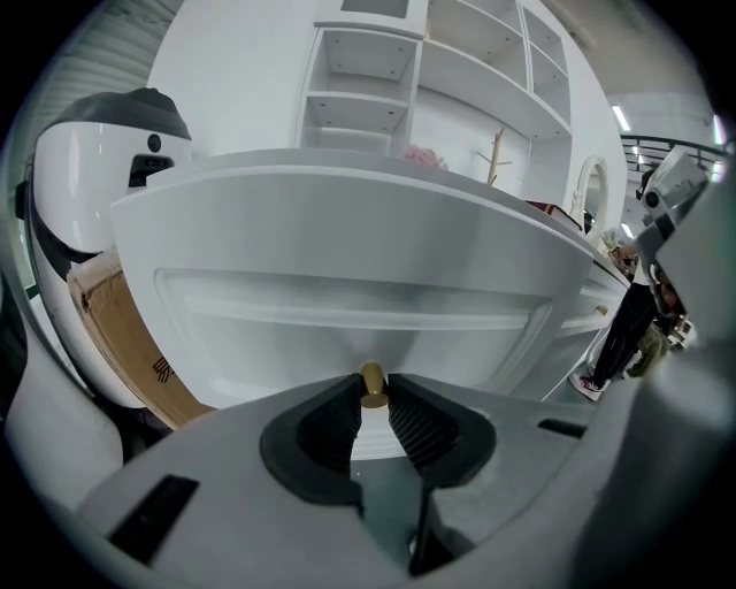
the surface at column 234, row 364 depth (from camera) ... 0.116 m
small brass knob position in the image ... column 373, row 385
